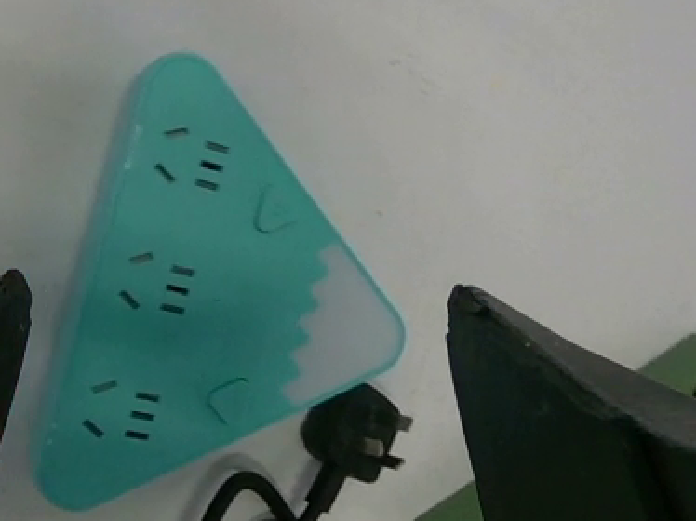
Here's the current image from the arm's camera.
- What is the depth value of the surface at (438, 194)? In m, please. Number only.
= 0.339
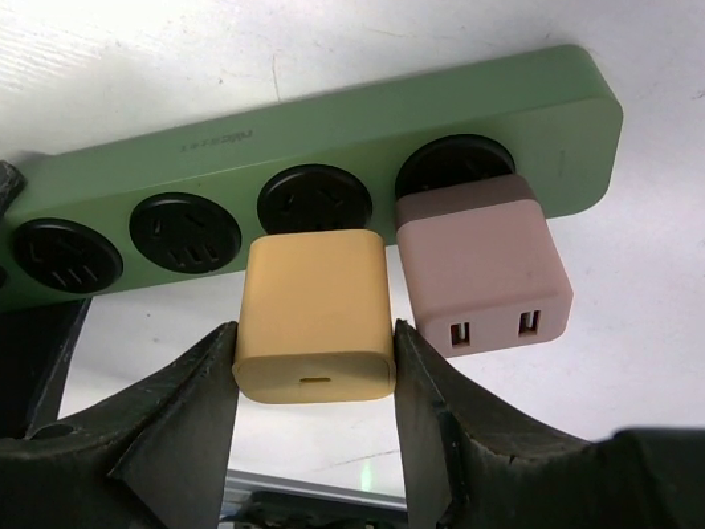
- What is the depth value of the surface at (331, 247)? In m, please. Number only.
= 0.142
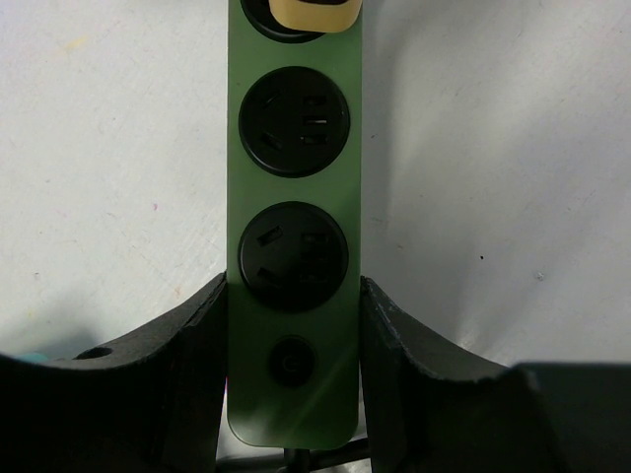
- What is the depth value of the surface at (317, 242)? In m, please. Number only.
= 0.127
